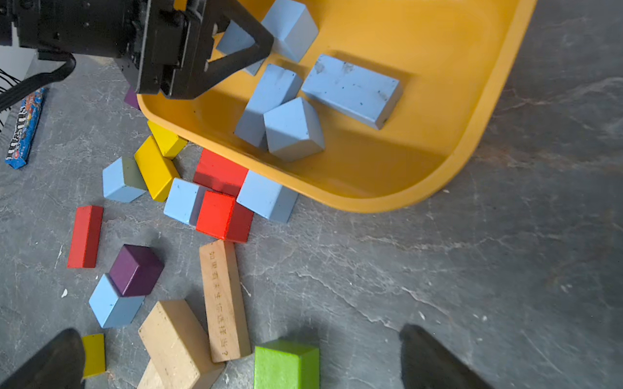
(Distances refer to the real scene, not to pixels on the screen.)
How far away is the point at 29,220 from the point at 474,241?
49.5cm

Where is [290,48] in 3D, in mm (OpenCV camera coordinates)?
(-17, -104, 241)

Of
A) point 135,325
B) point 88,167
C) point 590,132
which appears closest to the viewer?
point 590,132

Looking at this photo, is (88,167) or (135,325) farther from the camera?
(88,167)

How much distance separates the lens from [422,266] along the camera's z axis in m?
0.21

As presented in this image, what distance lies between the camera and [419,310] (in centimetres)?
20.5

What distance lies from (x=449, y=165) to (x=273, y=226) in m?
0.13

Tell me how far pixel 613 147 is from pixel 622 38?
5.4 centimetres

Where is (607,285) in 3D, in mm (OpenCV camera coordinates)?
(126, 35, 182)

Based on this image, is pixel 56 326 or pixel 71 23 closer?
pixel 71 23

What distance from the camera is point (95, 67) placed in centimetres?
38.7

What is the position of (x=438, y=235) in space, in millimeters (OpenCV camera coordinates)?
(68, 20, 208)

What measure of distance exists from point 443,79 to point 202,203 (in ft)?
0.60

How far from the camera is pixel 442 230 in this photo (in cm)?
20.8

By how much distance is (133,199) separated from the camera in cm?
30.7

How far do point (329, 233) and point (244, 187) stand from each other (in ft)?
0.21

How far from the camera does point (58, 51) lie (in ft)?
0.49

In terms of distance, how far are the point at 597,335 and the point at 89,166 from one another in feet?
1.41

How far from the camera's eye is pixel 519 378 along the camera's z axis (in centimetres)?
18.7

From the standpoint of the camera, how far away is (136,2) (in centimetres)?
15.5

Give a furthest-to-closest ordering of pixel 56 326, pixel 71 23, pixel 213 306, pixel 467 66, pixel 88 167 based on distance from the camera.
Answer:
pixel 88 167
pixel 56 326
pixel 213 306
pixel 467 66
pixel 71 23

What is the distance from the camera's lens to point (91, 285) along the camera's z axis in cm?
30.8

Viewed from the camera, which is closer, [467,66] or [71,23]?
[71,23]
